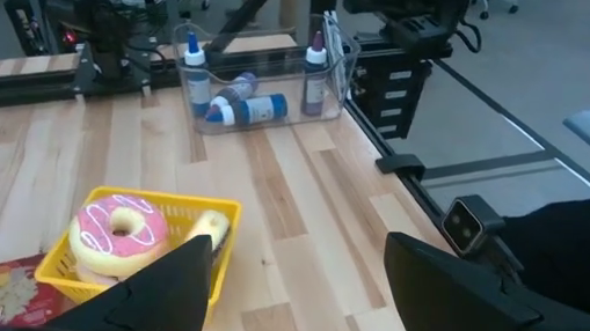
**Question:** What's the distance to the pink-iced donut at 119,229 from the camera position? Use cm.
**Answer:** Maybe 32.8 centimetres.

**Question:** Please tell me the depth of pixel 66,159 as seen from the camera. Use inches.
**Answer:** Its depth is about 19.3 inches.

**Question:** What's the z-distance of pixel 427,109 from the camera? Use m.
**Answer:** Maybe 2.356 metres.

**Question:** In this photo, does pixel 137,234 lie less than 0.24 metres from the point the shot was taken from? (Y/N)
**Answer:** N

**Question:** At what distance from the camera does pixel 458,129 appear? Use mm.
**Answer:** 2200 millimetres from the camera.

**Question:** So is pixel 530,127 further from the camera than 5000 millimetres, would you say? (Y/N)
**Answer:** N

